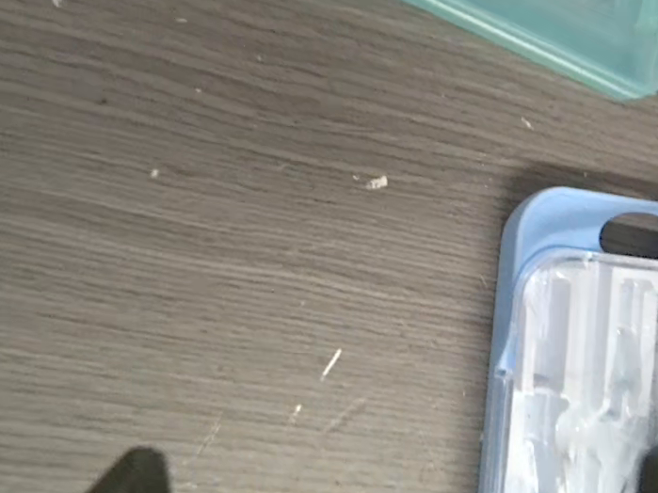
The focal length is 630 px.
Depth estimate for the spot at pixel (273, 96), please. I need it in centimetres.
The distance from the camera to the spot at pixel (273, 96) comes out to 20.7 cm.

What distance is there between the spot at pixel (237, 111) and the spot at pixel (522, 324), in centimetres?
The distance from the spot at pixel (237, 111) to the spot at pixel (522, 324) is 11.3 cm.

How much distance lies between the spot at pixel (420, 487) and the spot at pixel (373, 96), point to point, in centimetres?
Between the spot at pixel (420, 487) and the spot at pixel (373, 96), the distance is 12.4 cm.

